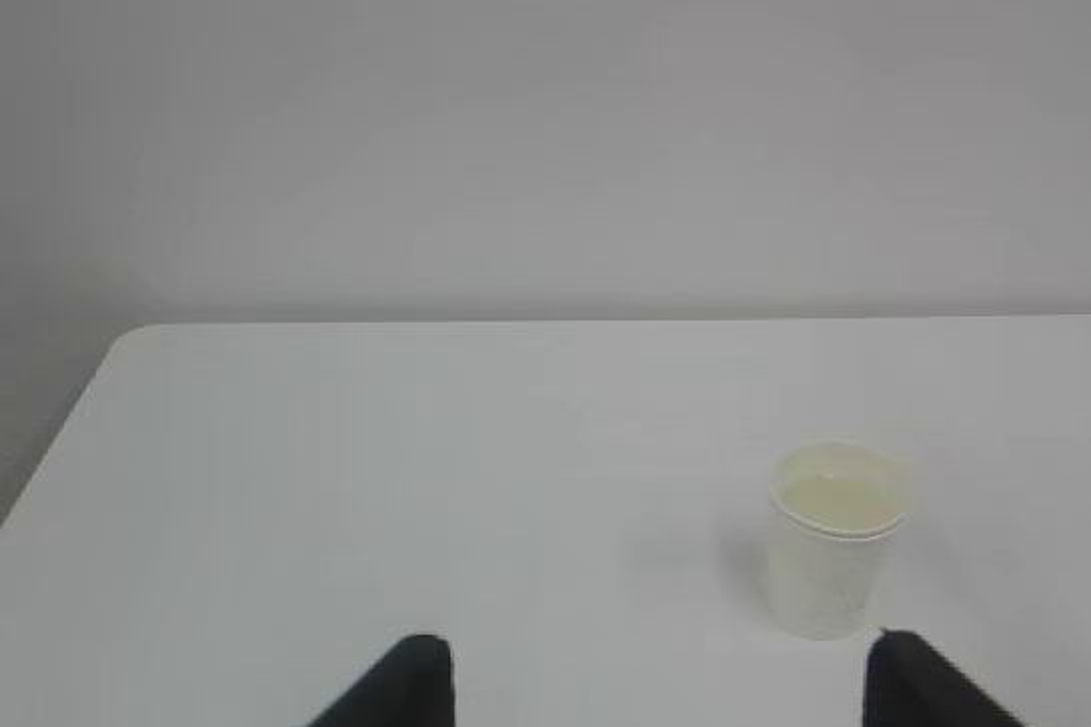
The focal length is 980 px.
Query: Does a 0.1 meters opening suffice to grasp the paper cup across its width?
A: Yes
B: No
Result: A: Yes
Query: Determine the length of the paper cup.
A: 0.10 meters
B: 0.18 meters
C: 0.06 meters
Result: A: 0.10 meters
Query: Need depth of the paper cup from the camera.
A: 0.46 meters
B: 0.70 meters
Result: A: 0.46 meters
